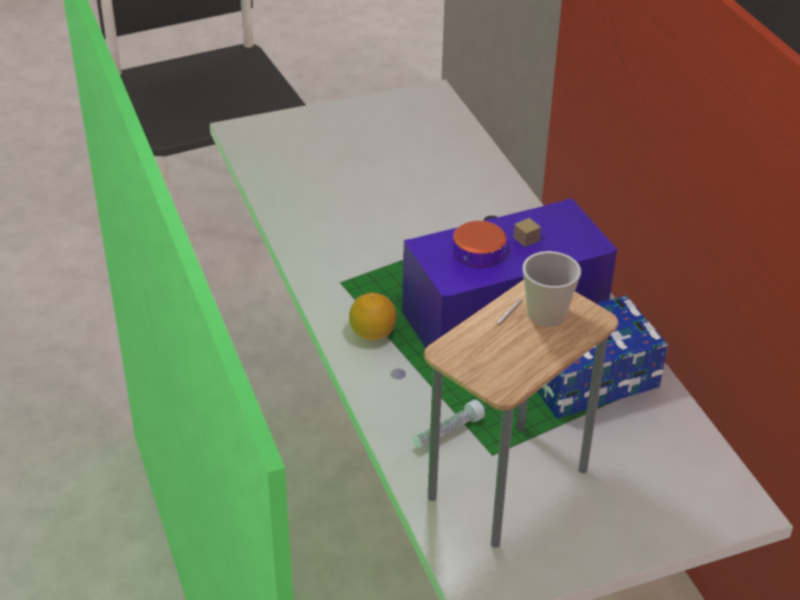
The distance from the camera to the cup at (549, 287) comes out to 1.76 m.
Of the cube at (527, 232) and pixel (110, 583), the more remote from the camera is pixel (110, 583).
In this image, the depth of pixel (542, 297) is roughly 1.77 m.
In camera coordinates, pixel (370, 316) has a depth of 2.18 m.
